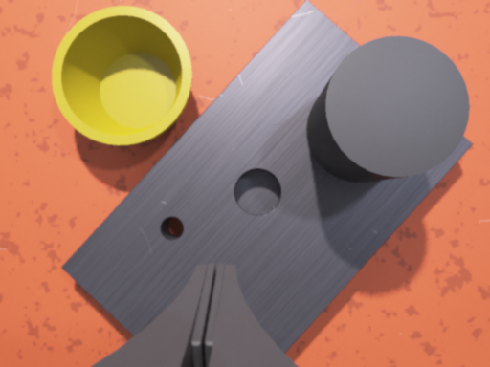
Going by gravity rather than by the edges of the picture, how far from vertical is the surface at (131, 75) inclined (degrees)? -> about 90 deg
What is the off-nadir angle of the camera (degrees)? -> about 3 deg
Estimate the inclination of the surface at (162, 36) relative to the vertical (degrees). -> about 15 deg
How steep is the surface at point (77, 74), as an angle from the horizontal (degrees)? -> about 72 deg
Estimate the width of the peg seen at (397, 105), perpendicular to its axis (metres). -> about 0.054m
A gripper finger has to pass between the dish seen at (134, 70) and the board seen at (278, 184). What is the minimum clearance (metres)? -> about 0.007m
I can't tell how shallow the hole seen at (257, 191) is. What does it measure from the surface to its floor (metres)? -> about 0.012m
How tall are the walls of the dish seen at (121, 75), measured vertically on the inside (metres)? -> about 0.026m
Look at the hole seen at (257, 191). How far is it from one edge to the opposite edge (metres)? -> about 0.024m
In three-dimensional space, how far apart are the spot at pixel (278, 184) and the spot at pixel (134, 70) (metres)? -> about 0.103m
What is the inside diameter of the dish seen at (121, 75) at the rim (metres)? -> about 0.060m
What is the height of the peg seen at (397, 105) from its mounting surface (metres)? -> about 0.051m
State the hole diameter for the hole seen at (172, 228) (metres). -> about 0.012m
